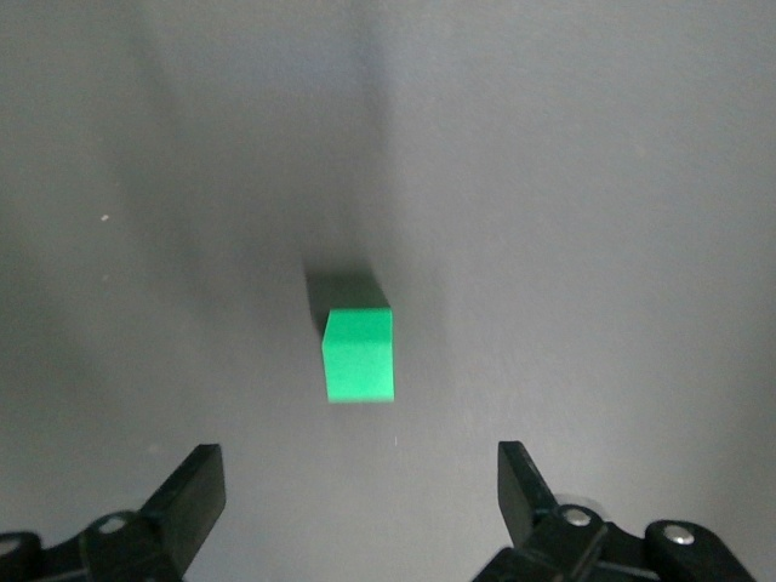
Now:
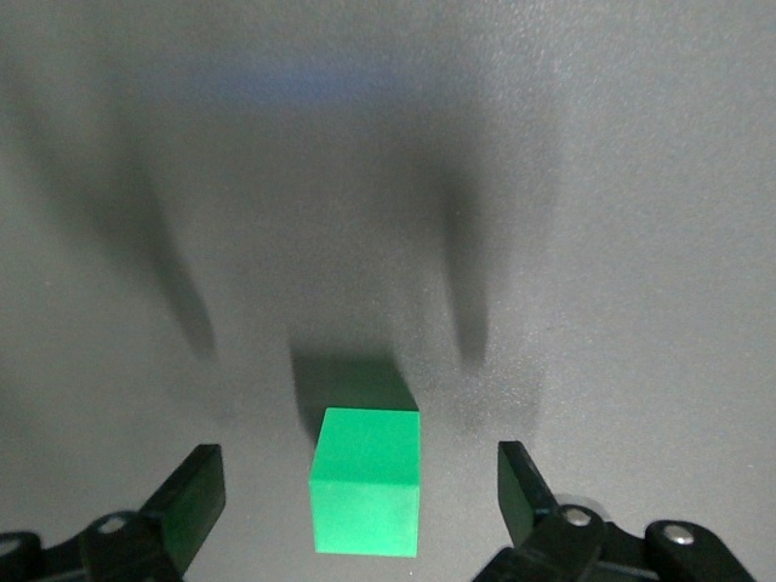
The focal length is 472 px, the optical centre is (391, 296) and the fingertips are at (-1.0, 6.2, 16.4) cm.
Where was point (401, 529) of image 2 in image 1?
[383, 377]
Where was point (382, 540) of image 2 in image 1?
[372, 386]
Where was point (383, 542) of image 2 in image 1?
[372, 387]
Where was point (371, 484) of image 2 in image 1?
[361, 345]
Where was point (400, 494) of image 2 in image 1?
[380, 350]
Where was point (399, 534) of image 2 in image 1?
[382, 380]
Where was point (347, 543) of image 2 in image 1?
[349, 389]
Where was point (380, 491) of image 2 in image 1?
[367, 350]
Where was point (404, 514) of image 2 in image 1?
[383, 366]
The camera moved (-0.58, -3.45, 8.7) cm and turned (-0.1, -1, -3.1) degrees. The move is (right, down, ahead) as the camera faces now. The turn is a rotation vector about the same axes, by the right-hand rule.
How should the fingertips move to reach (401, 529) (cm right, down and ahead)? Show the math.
In image 1: (383, 377)
Lens distortion: small
With the camera's turn undone = (383, 377) rotated by (0.1, 1, 3.1) degrees = (387, 376)
Disparity in y = 376 - 529 = -153 px
Pixels from centre = 376 - 296 = 80 px
Depth = (focal length * move down - pixels from centre * move ahead) / disparity = (472 * (-3.45) - 80 * 8.7) / (-153) = (-1628.4 - 696) / (-153) = -2324.4 / (-153) = 15.2 cm
Right of the camera = (x - centre x) * depth / focal length = (401 - 391) * 15.2 / 472 = 0.3 cm
Down from the camera = (y - centre y) * depth / focal length = (529 - 296) * 15.2 / 472 = 7.5 cm
From the fingertips = (right, down, depth) - fingertips = (0.3, 7.5, 15.2) - (-1.0, 6.2, 16.4) = (1.3, 1.3, -1.2) cm
Between the fingers? maybe
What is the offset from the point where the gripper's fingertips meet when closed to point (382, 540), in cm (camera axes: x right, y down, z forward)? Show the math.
In image 1: (372, 386)
Lens distortion: small
With the camera's turn undone = (372, 386) rotated by (0.1, 1, 3.1) degrees = (375, 384)
Disparity in y = 384 - 540 = -156 px
Pixels from centre = 384 - 296 = 88 px
Depth = (focal length * move down - pixels from centre * move ahead) / disparity = (472 * (-3.45) - 88 * 8.7) / (-156) = (-1628.4 - 765.6) / (-156) = -2394 / (-156) = 15.3 cm
Right of the camera = (x - centre x) * depth / focal length = (382 - 391) * 15.3 / 472 = -0.3 cm
Down from the camera = (y - centre y) * depth / focal length = (540 - 296) * 15.3 / 472 = 7.9 cm
From the fingertips = (right, down, depth) - fingertips = (-0.3, 7.9, 15.3) - (-1.0, 6.2, 16.4) = (0.7, 1.7, -1.1) cm
Between the fingers? maybe
